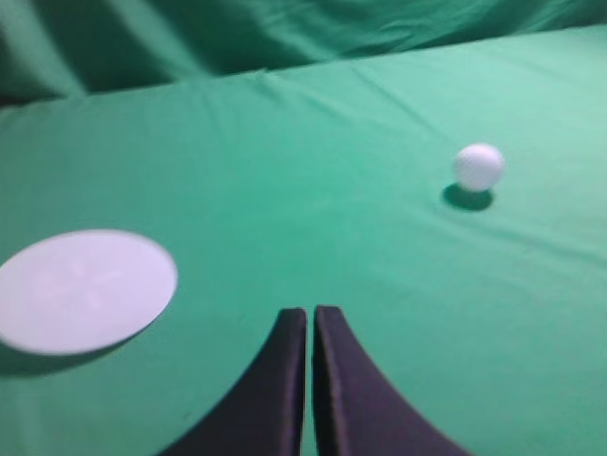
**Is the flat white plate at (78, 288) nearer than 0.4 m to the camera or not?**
Yes.

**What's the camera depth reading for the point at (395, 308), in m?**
0.320 m.

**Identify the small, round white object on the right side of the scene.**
It is a white ball.

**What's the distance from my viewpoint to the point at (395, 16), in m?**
0.749 m.

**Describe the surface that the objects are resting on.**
The objects are resting on a smooth green surface that looks like a cloth-covered table.

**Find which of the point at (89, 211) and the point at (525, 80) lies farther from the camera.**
The point at (525, 80).

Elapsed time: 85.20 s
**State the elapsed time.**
The elapsed time is 85.20 s.

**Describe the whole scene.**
A flat, round white plate sits on the left of a green surface, and a small white ball sits toward the upper right. Dark gripper fingers reach in from the bottom of the view, and darker green folds of what looks like fabric are in the background.

